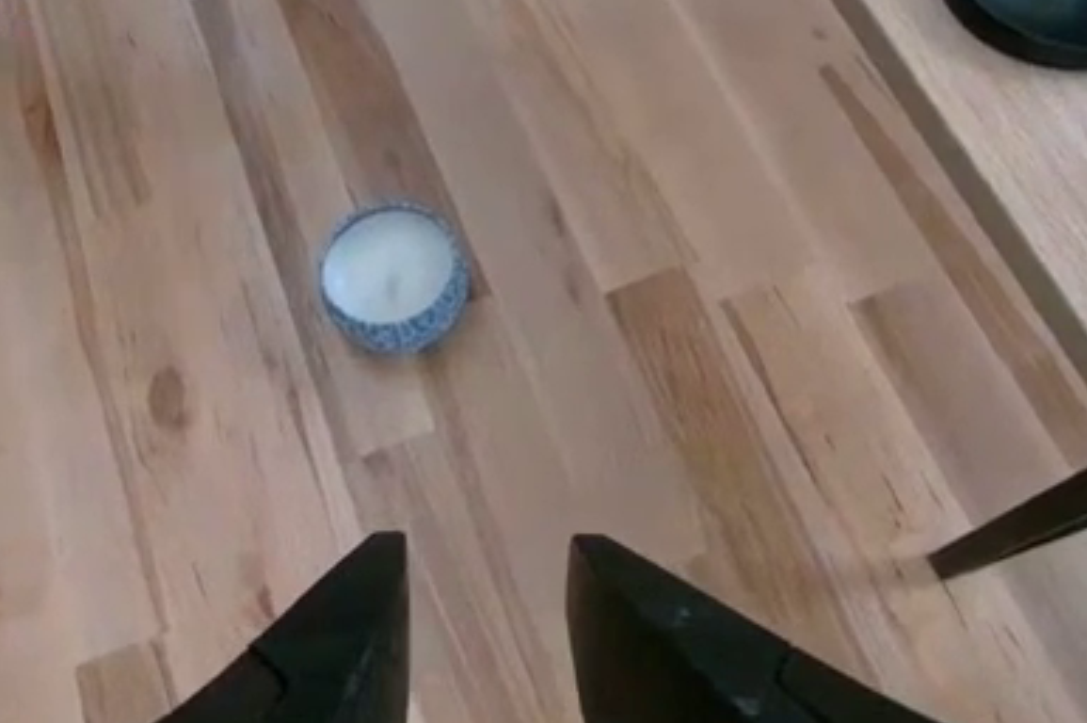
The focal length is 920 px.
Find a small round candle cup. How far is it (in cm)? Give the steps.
Position in the image: (393, 272)
Edge pixels: (361, 346), (428, 212)
Size in pixels = sqrt((428 - 361)^2 + (346 - 212)^2) = 150 px
Real size: about 6.4 cm
Depth = focal length * real size / size in pixels = 920 * 6.4 / 150 = 39.3 cm
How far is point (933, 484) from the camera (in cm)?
35.3
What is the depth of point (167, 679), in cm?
37.4
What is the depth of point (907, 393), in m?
0.37
